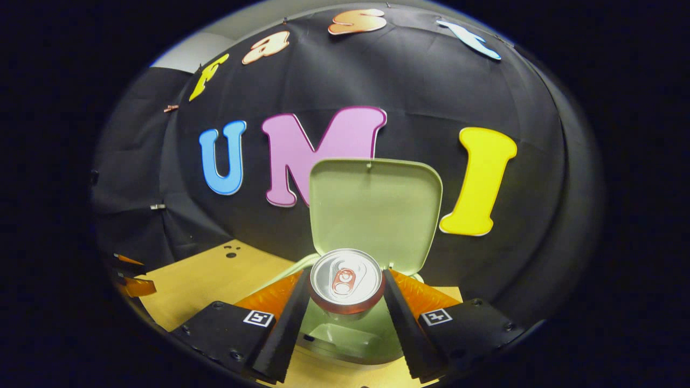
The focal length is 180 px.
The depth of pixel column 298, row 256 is 616 millimetres.
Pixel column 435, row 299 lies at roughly 83 millimetres from the camera.
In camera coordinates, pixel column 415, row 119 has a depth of 315 millimetres.
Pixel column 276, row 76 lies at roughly 366 millimetres from the camera.
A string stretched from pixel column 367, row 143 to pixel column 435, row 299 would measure 354 millimetres.
